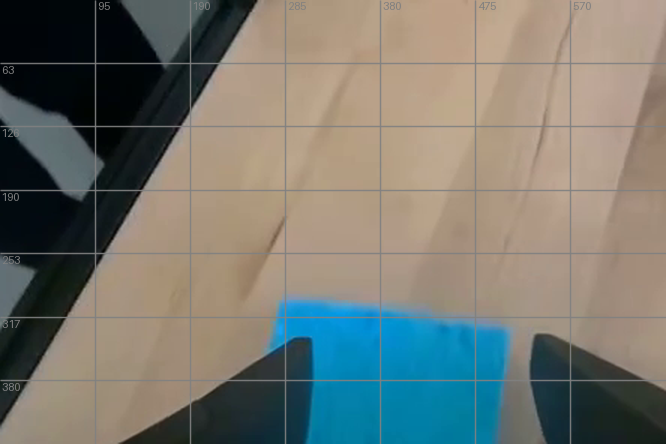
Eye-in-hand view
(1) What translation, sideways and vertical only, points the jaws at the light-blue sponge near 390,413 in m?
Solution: 0.008 metres to the left, 0.017 metres down.
